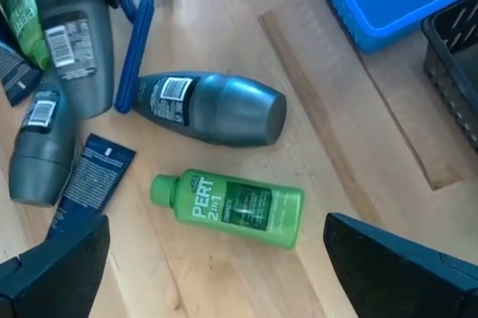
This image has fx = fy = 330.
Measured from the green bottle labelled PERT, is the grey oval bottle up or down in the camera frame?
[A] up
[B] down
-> [A] up
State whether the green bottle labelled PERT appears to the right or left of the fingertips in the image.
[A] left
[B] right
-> [B] right
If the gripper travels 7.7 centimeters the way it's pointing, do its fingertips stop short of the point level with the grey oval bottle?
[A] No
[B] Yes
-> [B] Yes
